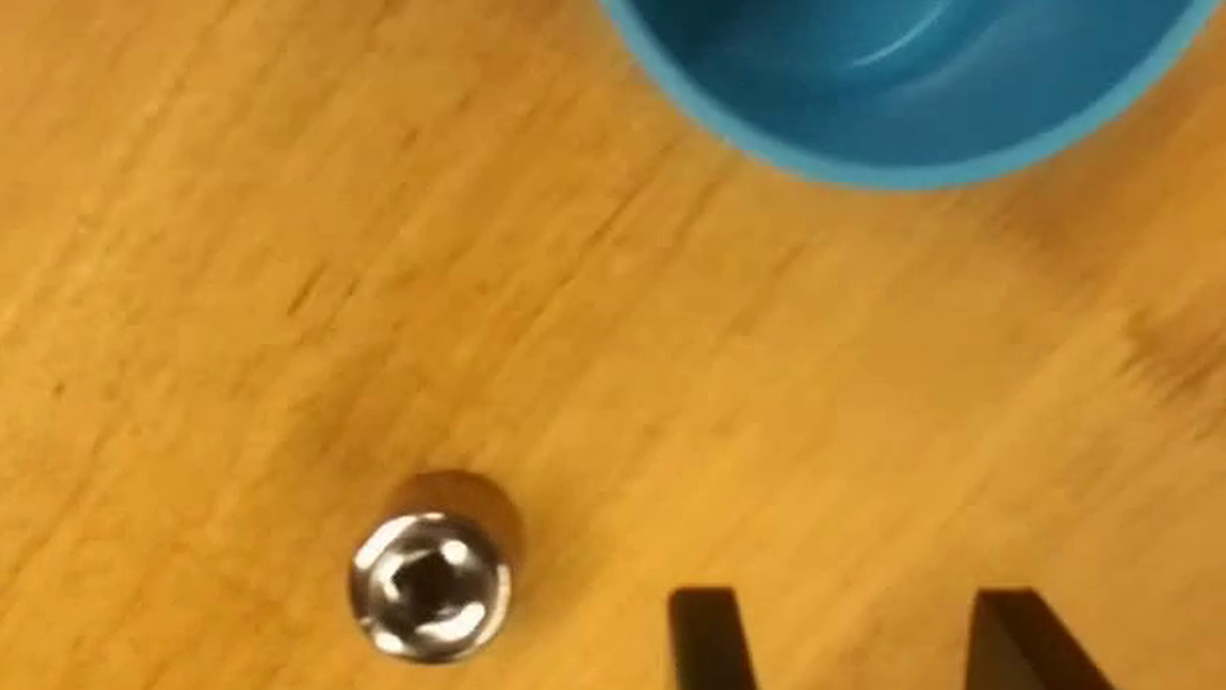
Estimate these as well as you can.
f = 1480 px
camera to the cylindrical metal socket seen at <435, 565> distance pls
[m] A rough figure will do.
About 0.24 metres
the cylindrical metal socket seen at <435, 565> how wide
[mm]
About 26 millimetres
